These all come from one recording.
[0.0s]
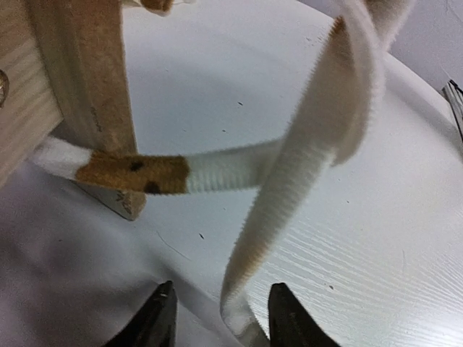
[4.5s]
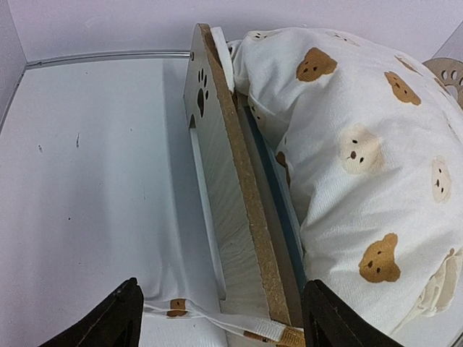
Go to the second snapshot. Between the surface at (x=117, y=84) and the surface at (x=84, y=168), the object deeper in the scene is the surface at (x=117, y=84).
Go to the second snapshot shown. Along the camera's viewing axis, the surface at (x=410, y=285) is 13 centimetres out.
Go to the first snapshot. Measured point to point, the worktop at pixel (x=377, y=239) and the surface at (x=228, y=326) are 12 centimetres apart.
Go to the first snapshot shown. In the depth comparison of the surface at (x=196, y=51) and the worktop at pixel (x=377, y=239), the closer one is the worktop at pixel (x=377, y=239).
